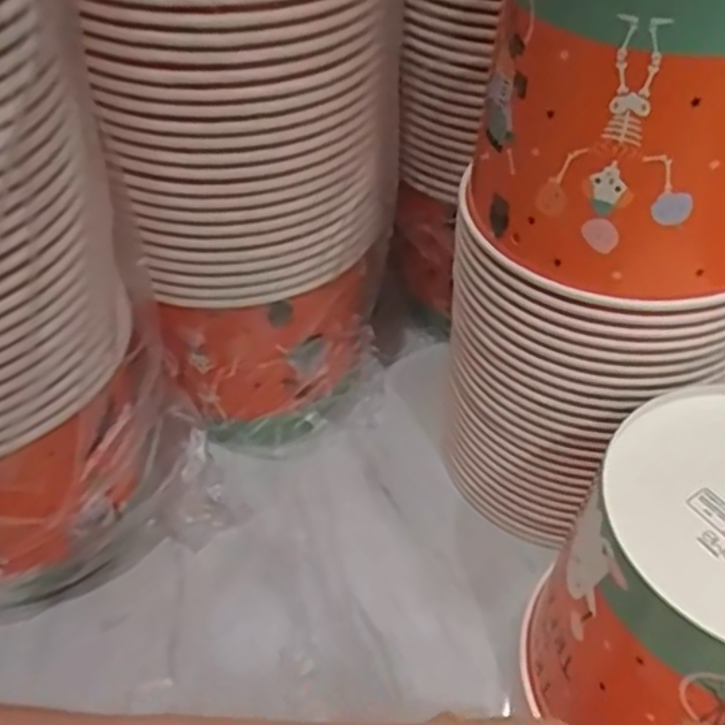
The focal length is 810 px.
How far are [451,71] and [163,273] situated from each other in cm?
19.0

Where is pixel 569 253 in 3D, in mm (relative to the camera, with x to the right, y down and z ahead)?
(89, -47, 340)

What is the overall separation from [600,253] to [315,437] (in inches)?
10.32

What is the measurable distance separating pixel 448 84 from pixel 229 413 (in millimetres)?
238

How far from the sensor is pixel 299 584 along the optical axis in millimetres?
465

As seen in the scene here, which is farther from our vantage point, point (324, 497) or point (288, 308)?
point (324, 497)

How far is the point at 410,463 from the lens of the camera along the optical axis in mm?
514

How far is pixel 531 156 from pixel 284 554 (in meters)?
0.274

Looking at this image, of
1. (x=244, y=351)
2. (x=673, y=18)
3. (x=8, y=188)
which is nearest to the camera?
(x=673, y=18)

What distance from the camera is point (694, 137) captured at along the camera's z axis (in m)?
0.294

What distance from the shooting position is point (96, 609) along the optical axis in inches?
18.28

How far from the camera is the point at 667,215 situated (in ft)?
1.029

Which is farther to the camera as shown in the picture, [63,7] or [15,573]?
[15,573]

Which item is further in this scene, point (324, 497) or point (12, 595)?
point (324, 497)

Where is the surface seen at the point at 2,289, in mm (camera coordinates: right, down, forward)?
(-139, -28, 327)

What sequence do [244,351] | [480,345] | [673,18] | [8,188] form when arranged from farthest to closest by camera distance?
[244,351], [480,345], [8,188], [673,18]

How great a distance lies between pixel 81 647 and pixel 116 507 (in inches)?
2.95

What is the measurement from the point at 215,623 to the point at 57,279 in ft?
0.691

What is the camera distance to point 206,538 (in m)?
0.488

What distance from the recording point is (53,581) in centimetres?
45.3

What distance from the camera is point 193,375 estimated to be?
0.488 meters

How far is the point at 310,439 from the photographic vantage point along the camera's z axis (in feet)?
1.758

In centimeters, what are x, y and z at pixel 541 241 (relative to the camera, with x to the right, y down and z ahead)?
(7.8, -5.3, 34.6)
